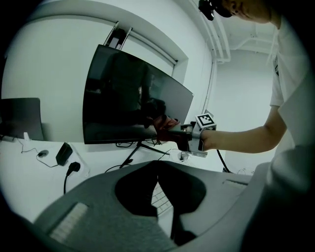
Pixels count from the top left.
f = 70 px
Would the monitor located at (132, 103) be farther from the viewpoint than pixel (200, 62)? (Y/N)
N

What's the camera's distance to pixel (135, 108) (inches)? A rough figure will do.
12 inches

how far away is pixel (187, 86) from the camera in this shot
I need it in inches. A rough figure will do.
35 inches

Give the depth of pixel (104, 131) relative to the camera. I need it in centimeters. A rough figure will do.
26 centimeters

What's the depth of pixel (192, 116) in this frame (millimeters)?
1270 millimeters

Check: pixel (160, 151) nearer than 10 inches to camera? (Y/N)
N

